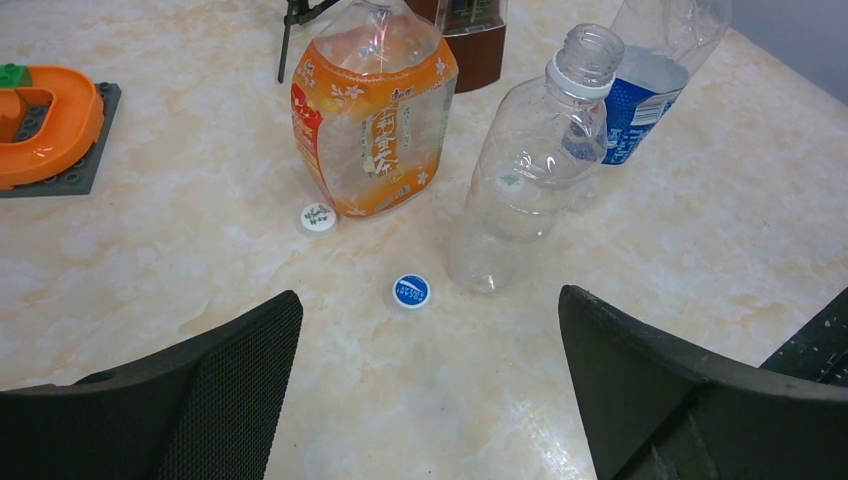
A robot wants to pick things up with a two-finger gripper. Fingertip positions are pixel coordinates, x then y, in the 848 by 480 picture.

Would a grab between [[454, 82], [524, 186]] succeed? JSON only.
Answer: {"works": false, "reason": "misses"}

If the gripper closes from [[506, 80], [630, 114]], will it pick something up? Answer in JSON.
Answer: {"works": true}

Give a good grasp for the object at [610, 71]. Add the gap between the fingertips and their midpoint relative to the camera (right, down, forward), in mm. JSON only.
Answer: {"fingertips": [[500, 59], [625, 147]], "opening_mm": 78, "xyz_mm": [63, -68, 211]}

